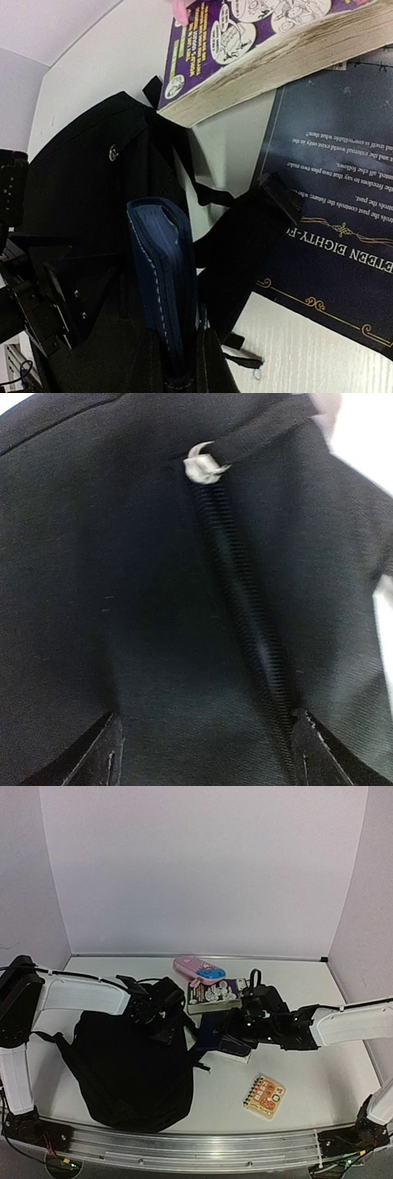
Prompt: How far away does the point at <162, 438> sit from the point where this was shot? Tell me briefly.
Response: The distance between the lens and the point at <162, 438> is 117 mm.

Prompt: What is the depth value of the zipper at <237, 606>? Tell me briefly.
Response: The zipper at <237, 606> has a depth from the camera of 108 mm.

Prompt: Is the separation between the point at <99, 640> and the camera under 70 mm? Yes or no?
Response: No.

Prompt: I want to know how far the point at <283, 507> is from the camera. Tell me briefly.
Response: The z-distance from the camera to the point at <283, 507> is 111 mm.

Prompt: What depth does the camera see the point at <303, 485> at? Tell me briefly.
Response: The camera sees the point at <303, 485> at a depth of 111 mm.

